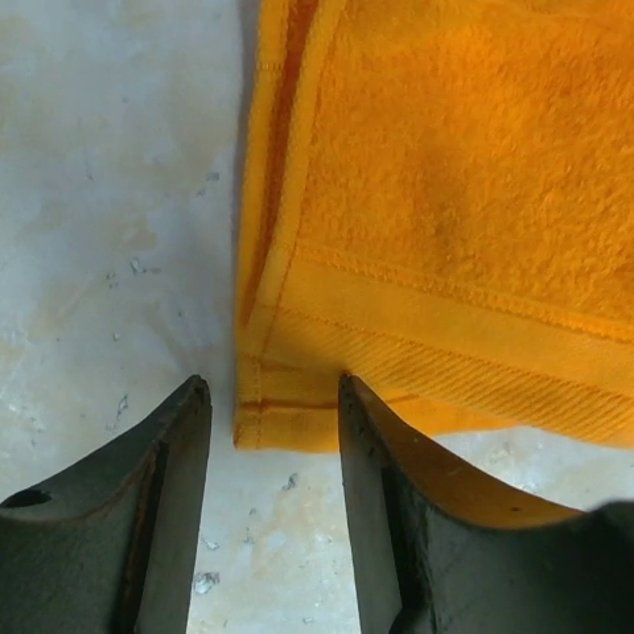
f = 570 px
The distance from the fingertips to the orange towel at <521, 155> is 3.3 in.
